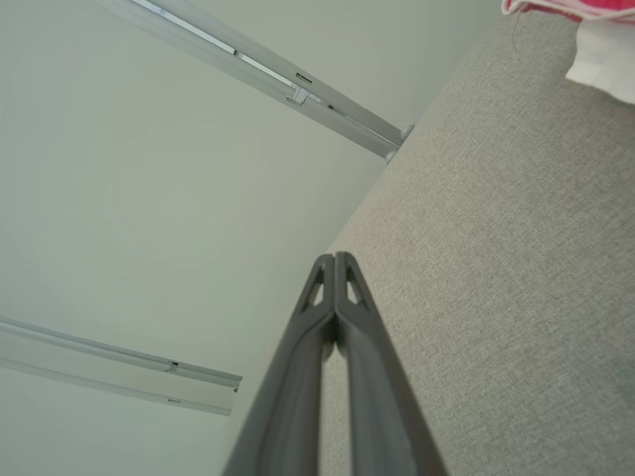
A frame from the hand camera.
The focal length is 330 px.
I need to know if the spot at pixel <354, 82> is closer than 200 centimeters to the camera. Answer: yes
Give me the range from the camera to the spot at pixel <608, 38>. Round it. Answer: roughly 15 centimeters
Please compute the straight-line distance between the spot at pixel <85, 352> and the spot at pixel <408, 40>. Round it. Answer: roughly 103 centimeters
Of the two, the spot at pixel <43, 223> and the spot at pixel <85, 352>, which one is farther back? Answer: the spot at pixel <85, 352>
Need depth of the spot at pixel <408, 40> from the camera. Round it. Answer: roughly 57 centimeters
